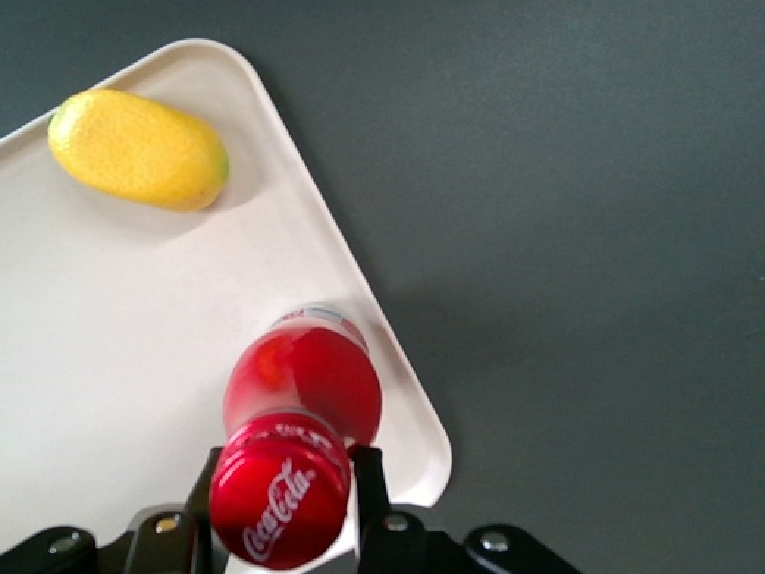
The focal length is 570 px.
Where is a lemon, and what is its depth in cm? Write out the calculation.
Position in the image: (132, 147)
Endpoints: (50, 123), (226, 175)
Apparent size = √((226 - 50)² + (175 - 123)²) = 184 px
True size ≈ 8.1 cm
Depth = focal length · true size / apparent size = 570 · 8.1 / 184 = 25.1 cm
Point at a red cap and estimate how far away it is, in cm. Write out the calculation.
Position in the image: (279, 492)
Endpoints: (261, 563), (301, 413)
Apparent size = √((301 - 261)² + (563 - 413)²) = 155 px
True size ≈ 3.0 cm
Depth = focal length · true size / apparent size = 570 · 3.0 / 155 = 11.0 cm
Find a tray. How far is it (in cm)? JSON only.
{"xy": [47, 328], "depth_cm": 29.7}
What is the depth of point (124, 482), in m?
0.301
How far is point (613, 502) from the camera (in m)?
0.299
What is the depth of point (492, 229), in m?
0.292
